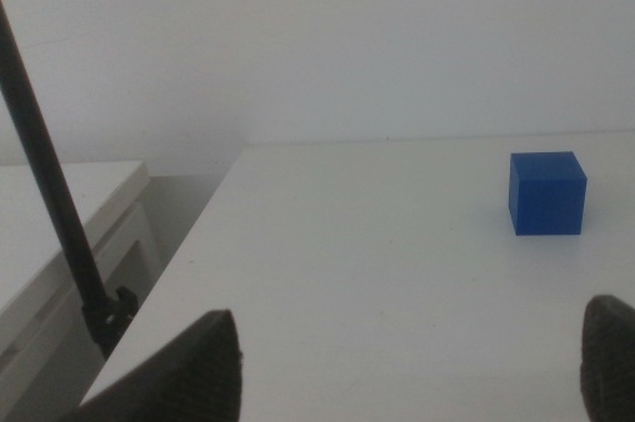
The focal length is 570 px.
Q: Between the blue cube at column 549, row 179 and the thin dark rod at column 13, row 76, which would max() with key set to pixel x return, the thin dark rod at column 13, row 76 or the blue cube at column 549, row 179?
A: The blue cube
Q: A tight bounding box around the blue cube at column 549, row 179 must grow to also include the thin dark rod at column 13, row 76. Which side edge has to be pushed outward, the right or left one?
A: Left
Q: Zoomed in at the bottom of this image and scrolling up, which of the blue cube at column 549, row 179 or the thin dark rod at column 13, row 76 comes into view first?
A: The blue cube
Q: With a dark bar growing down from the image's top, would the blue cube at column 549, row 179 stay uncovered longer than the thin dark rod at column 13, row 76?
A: Yes
